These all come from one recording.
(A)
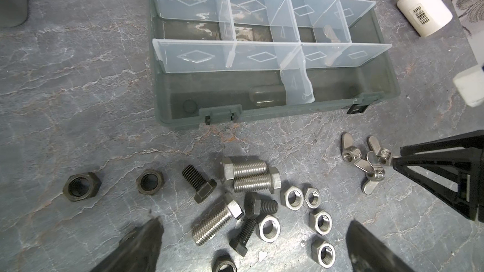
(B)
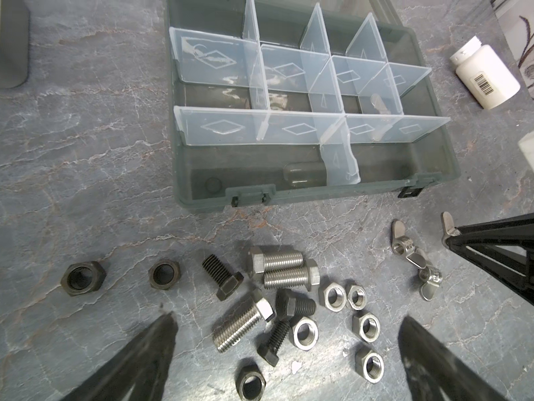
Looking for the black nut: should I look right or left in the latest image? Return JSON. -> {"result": "left"}
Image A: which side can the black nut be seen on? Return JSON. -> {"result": "left"}
